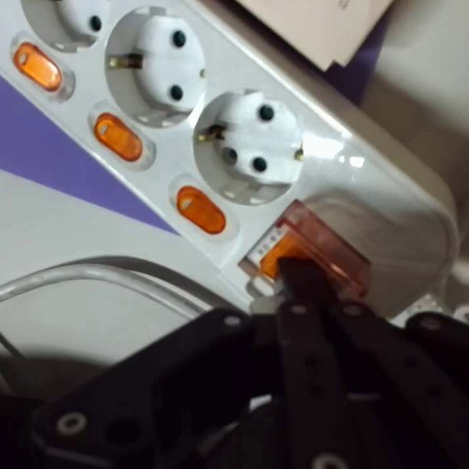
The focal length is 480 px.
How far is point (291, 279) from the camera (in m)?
0.15
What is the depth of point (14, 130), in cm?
25.0
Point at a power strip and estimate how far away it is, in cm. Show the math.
Position in the image: (218, 127)
Edge pixels: (134, 192), (264, 39)
Size in the image = √((264 - 134)² + (192 - 39)²) = 201 px
True size ≈ 7.5 cm
Depth = focal length · true size / size in the image = 480 · 7.5 / 201 = 17.9 cm
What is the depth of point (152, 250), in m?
0.24
